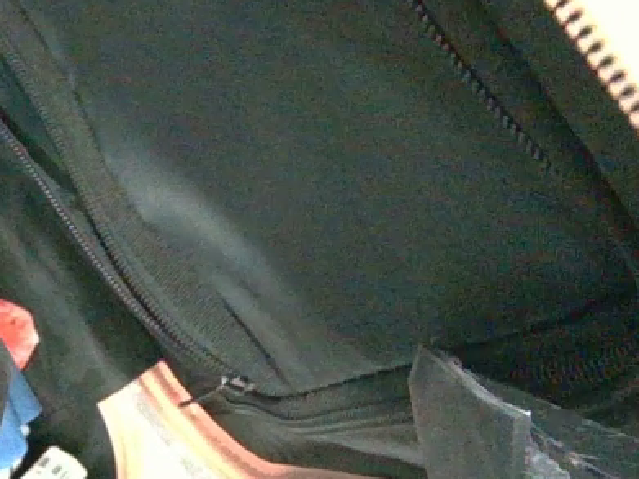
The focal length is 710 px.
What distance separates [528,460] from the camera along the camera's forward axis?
0.303 ft

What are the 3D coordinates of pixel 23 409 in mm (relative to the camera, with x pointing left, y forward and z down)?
(150, 343, 86)

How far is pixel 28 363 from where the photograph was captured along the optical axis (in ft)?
1.289

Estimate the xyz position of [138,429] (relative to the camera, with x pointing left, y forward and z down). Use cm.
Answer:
(10.6, 40.2, 11.1)

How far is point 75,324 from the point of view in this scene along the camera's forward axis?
1.291 ft

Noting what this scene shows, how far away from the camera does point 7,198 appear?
0.394 meters

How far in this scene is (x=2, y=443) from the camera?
1.042 feet

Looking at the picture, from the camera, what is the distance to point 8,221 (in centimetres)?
39.2

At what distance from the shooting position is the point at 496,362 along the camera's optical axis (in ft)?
0.495

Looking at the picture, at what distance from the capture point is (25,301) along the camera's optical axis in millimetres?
391

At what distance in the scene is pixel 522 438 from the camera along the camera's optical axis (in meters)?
0.094
